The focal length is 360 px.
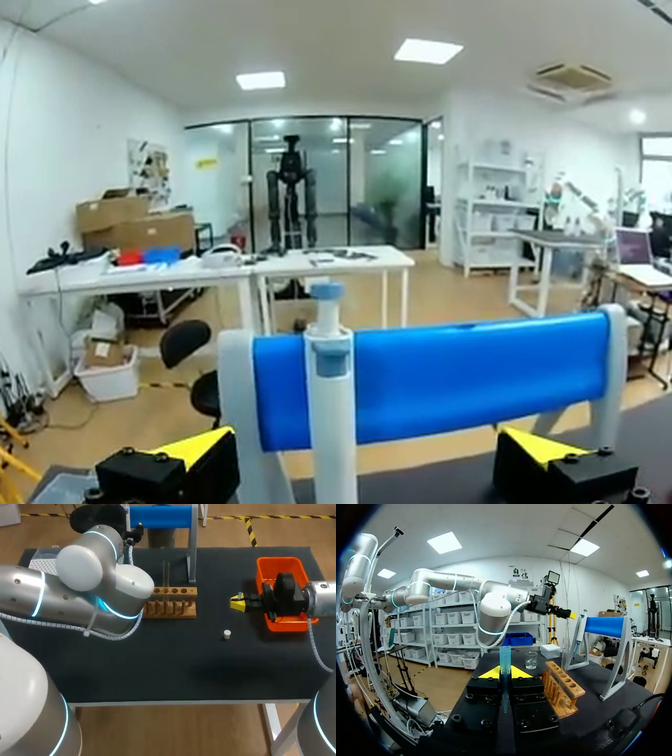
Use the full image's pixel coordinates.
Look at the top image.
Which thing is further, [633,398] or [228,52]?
[228,52]

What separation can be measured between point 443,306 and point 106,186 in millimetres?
3589

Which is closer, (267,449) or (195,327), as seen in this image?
(267,449)

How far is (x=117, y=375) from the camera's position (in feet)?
5.58

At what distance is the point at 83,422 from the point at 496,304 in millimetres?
3559

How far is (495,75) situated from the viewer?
12.040 ft

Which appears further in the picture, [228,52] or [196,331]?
[228,52]

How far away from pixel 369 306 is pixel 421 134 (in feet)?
11.90

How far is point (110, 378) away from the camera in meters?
1.68

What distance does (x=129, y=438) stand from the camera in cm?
141.0

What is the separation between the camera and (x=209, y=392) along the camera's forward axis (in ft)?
4.22

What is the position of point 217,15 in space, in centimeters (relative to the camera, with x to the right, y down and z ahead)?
(-99.9, -197.4, 233.9)

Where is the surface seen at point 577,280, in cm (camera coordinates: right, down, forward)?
(316.8, 27.5, 392.2)

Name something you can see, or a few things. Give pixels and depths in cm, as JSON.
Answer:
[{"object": "blue stand", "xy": [432, 370], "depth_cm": 19.9}, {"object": "pipette", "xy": [332, 452], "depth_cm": 16.1}]

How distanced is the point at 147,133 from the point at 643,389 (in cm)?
554.2

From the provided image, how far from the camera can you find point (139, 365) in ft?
7.08

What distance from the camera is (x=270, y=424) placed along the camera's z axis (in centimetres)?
18.8

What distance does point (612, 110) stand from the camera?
3.48 m
